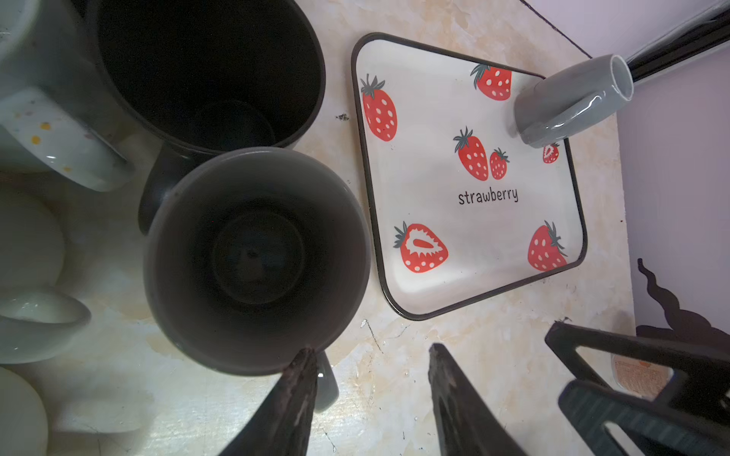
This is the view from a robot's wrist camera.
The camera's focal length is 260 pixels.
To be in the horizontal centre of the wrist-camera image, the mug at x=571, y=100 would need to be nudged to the left.
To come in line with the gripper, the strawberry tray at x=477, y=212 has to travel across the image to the left.
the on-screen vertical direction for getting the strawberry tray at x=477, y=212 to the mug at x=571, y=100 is up
